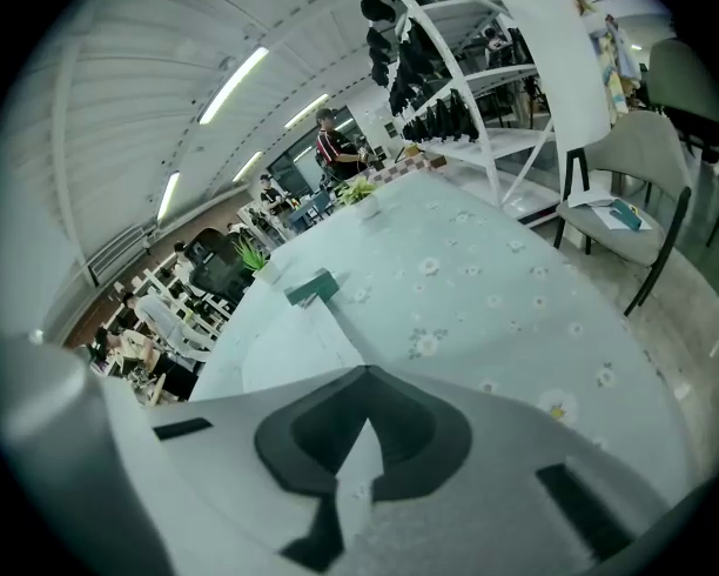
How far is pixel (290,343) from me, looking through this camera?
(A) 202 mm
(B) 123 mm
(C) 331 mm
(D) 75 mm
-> A
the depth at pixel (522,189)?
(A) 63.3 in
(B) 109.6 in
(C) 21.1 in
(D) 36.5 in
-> D
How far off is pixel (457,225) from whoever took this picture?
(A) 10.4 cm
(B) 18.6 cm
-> B
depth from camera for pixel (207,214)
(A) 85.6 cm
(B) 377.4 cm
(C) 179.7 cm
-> B
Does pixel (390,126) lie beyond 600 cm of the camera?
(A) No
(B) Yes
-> A
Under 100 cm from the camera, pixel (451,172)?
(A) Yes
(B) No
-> B
